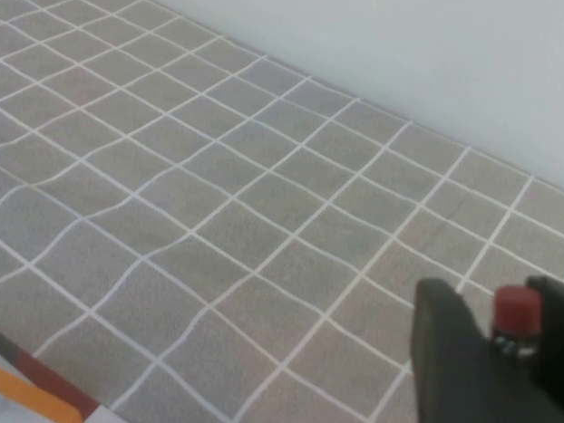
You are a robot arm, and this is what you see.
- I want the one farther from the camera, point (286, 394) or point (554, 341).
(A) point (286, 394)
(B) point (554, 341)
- A
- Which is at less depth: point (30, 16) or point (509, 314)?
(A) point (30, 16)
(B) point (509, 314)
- B
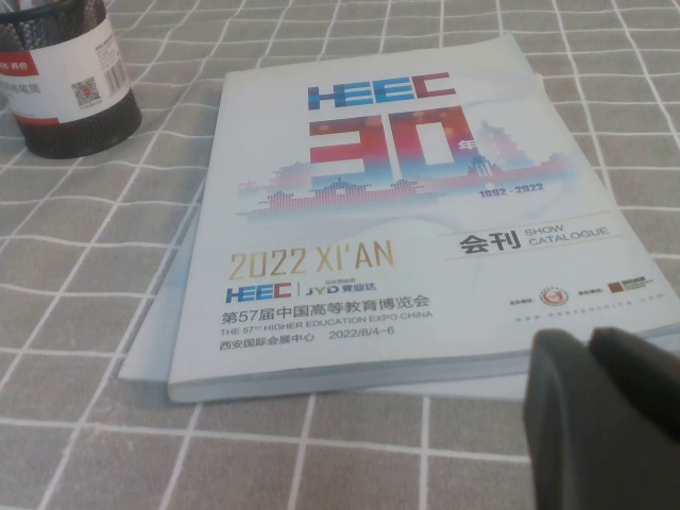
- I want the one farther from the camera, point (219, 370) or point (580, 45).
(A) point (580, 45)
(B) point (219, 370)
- A
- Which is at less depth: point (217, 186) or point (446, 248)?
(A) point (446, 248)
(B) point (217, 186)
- A
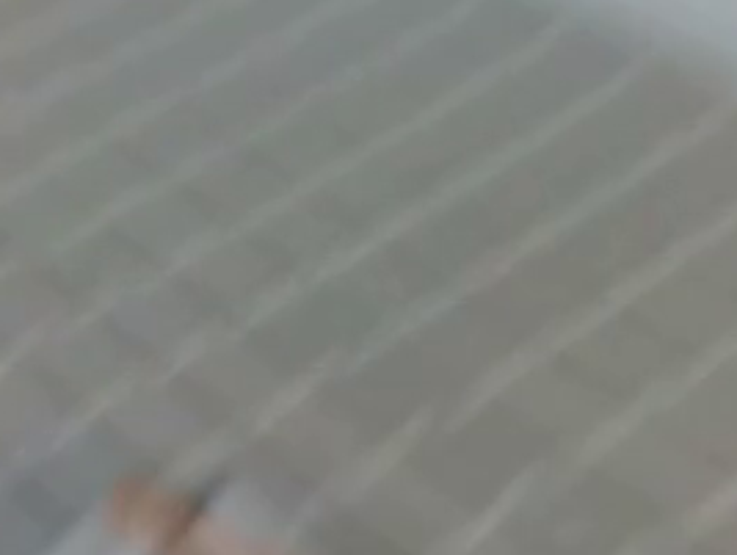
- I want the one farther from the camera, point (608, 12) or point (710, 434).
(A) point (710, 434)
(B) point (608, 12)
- B
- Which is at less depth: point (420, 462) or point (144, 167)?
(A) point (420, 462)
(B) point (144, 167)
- A
